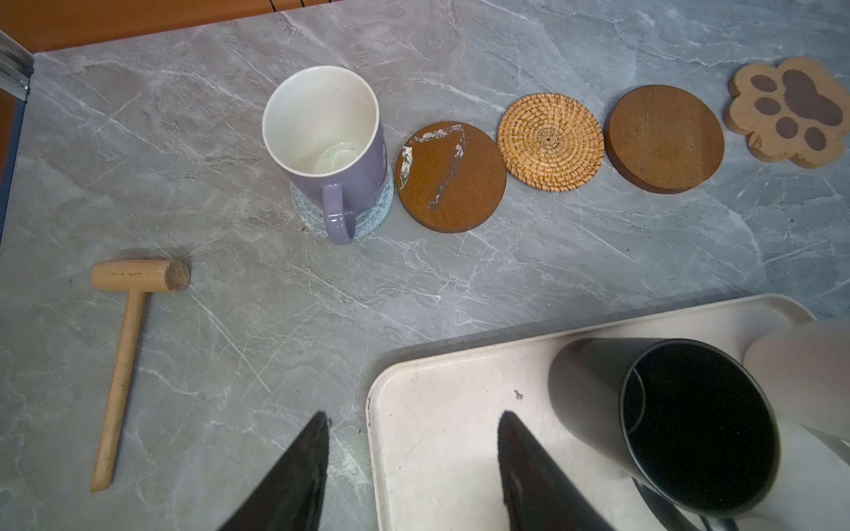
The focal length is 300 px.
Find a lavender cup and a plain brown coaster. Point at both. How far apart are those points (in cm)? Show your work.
Lavender cup: pixel (323, 131), depth ≈ 27.8 cm
Plain brown coaster: pixel (450, 167), depth ≈ 29.4 cm
Offset across the image ≈ 12.3 cm
Depth offset = 29.4 - 27.8 = 1.6 cm
Straight-line distance = sqrt(offset across the image^2 + depth offset^2) = sqrt(12.3^2 + 1.6^2) = 12.4 cm
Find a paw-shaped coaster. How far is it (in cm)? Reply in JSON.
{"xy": [768, 105], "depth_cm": 30.2}
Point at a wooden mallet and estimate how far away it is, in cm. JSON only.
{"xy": [140, 277], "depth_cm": 26.4}
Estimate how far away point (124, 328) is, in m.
0.263
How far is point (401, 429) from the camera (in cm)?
24.9
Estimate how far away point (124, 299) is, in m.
0.287
